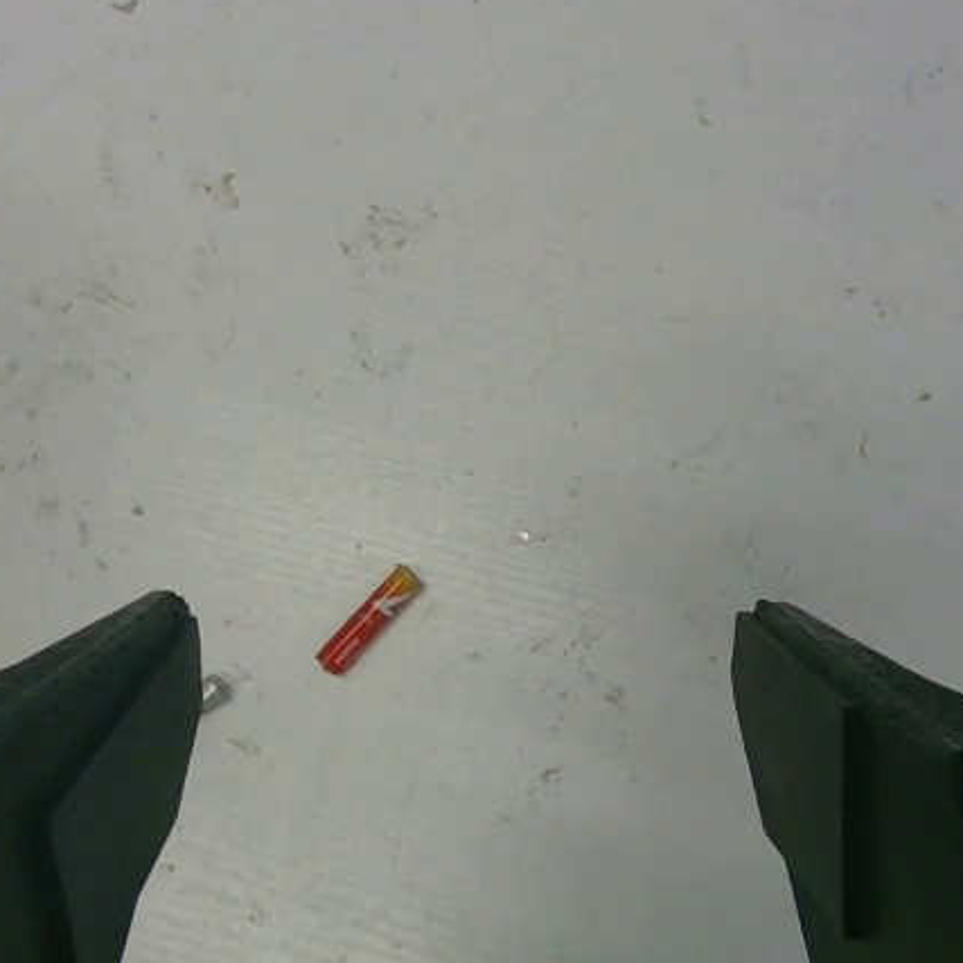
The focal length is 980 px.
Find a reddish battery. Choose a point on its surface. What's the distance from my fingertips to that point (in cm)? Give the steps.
Where the fingertips would meet: pixel (464, 612), depth ~ 14.9 cm
Reddish battery: pixel (368, 619), depth ~ 32.8 cm
Forward = object depth - fingertip depth = 32.8 - 14.9 = 17.9 cm
Right of the fingertips ~ -3.6 cm
Down from the fingertips ~ 2.4 cm
Straight-line distance = sqrt(forward**2 + right**2 + down**2) = sqrt(17.9**2 + (-3.6)**2 + 2.4**2) = 18.4 cm
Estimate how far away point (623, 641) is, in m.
0.330
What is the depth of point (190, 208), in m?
0.375
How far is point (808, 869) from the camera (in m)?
0.118
